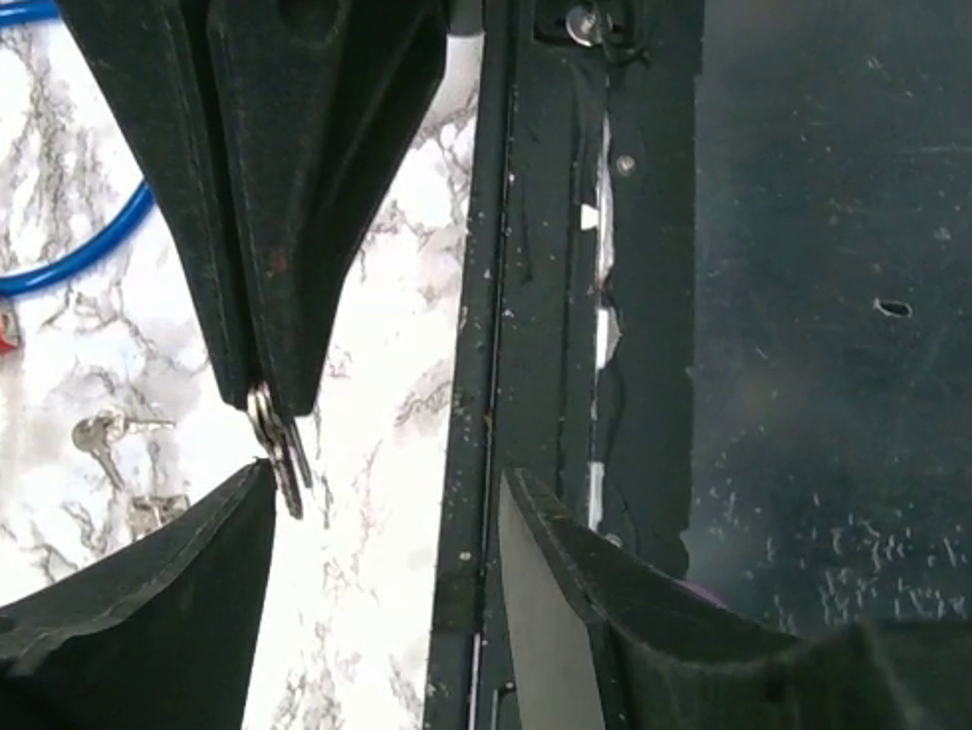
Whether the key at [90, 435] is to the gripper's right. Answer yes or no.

no

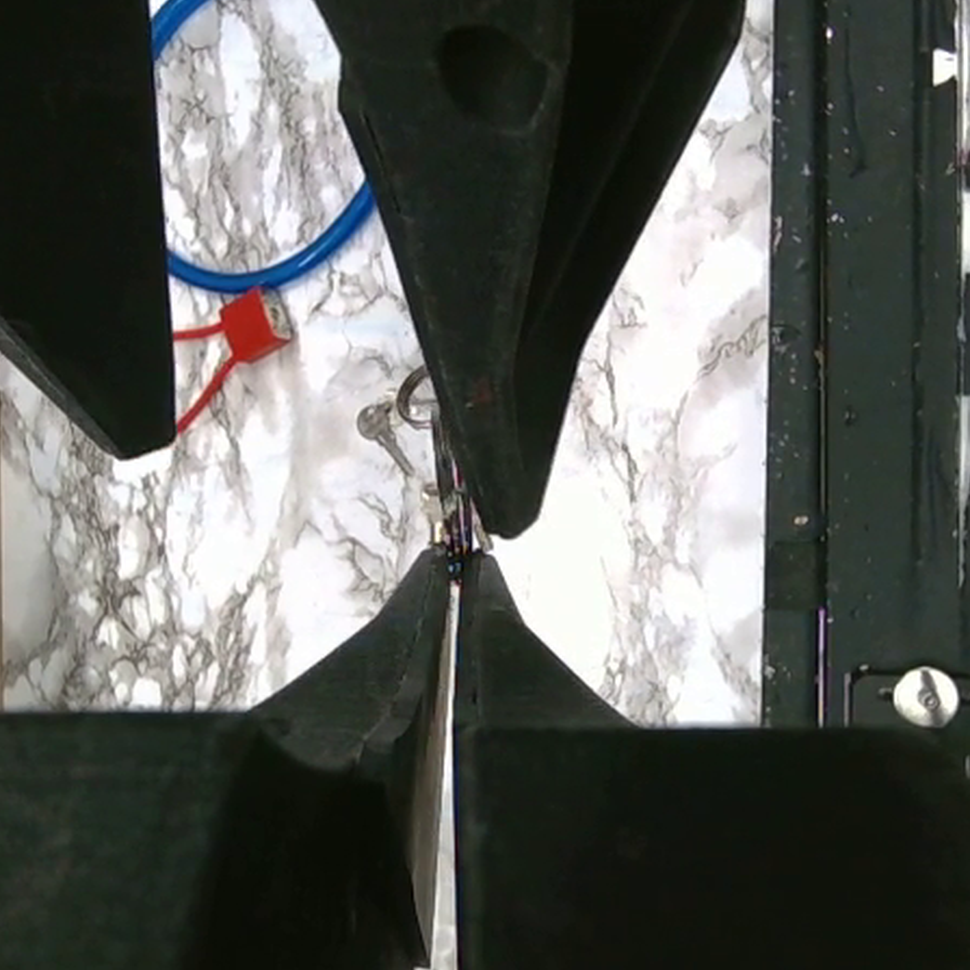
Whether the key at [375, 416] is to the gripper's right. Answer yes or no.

no

